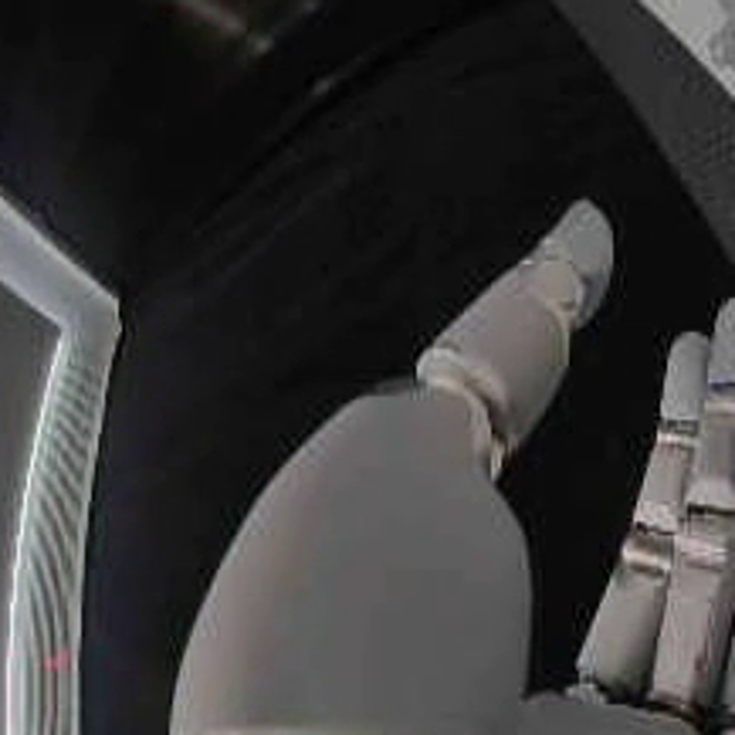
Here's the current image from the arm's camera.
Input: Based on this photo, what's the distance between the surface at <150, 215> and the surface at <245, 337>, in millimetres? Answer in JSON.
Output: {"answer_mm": 788}
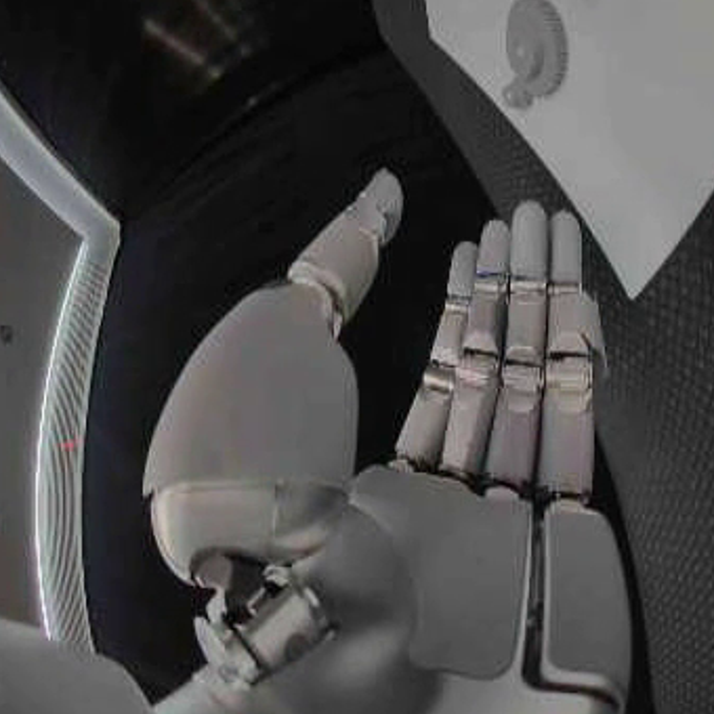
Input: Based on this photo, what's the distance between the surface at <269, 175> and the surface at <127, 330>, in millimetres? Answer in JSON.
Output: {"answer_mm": 1037}
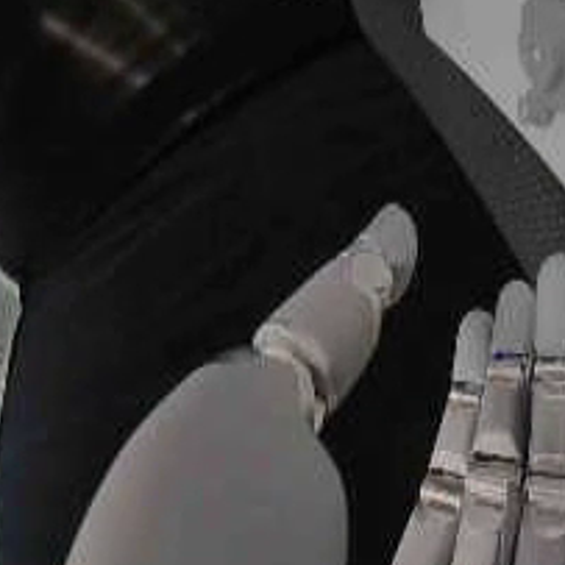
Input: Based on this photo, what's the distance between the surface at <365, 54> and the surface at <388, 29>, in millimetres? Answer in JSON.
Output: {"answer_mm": 1254}
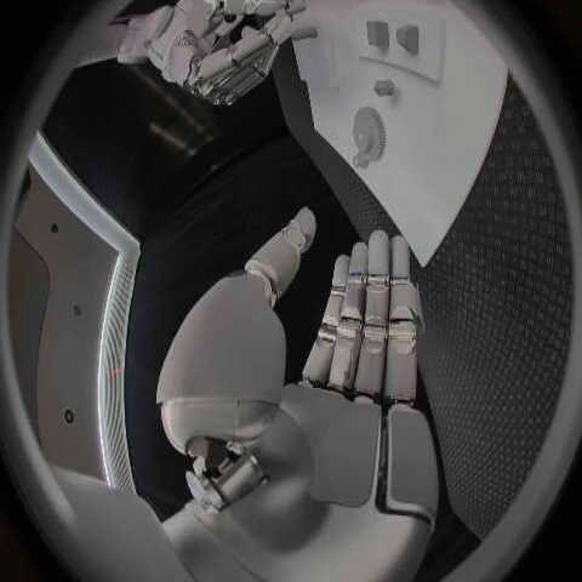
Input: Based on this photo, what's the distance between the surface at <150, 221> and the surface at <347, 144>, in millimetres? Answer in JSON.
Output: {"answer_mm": 2153}
